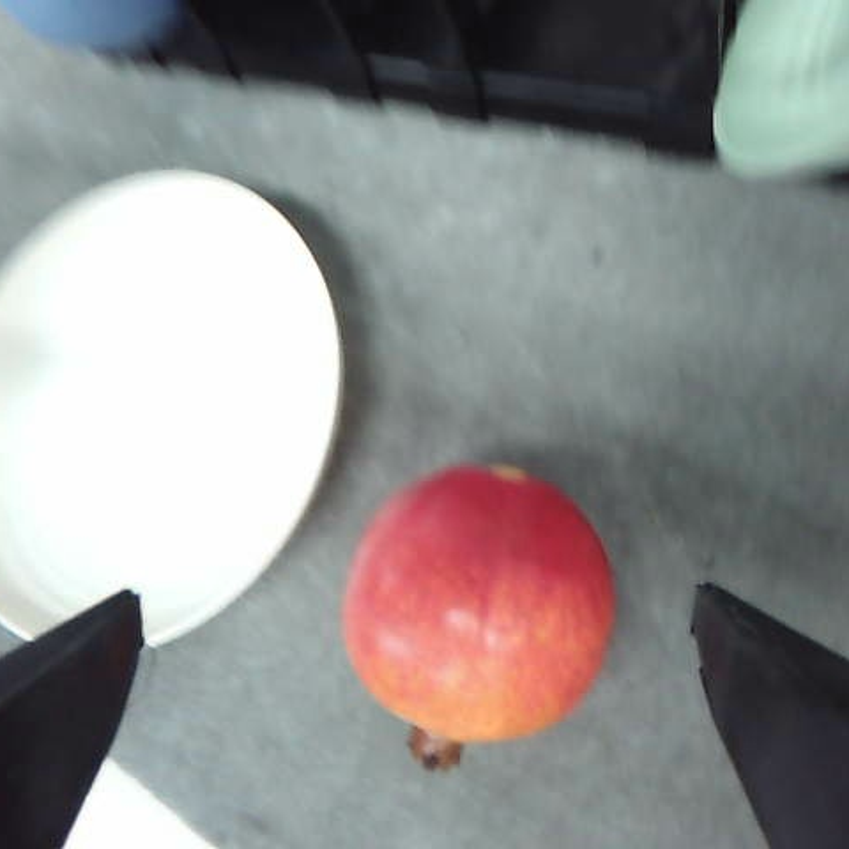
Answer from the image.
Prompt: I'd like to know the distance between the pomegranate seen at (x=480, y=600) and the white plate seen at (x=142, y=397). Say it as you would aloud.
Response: eight inches

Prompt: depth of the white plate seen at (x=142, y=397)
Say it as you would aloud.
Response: fourteen inches

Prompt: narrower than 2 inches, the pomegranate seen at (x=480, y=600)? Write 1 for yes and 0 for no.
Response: 0

